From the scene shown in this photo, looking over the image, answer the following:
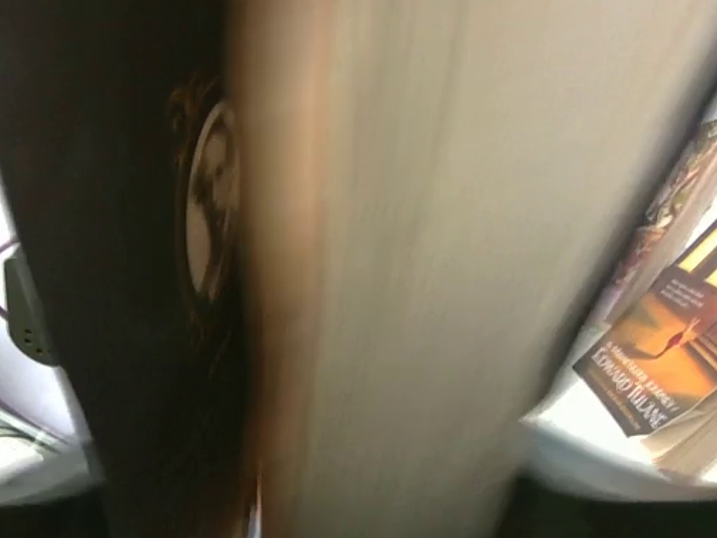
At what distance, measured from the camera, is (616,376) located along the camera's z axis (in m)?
0.388

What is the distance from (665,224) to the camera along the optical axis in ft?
1.441

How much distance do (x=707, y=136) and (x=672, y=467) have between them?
0.295 metres

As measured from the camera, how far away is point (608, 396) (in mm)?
381

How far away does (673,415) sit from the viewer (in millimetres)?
316

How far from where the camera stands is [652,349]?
1.226 feet

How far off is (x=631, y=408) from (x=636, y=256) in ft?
0.452

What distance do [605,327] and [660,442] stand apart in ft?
0.439

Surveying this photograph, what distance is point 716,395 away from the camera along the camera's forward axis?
30.0 cm

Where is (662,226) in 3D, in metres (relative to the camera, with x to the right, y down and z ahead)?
(0.235, -0.033, 0.441)

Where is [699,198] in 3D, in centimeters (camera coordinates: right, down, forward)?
(26.2, -5.4, 43.9)

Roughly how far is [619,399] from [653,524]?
37.2 centimetres

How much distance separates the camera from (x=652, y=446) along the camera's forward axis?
311mm

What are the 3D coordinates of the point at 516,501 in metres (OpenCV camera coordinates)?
(0.015, 0.023, 0.053)

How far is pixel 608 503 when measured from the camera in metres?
0.042

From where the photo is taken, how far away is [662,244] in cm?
43.1

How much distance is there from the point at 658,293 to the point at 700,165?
11.9 cm

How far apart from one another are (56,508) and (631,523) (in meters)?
0.043
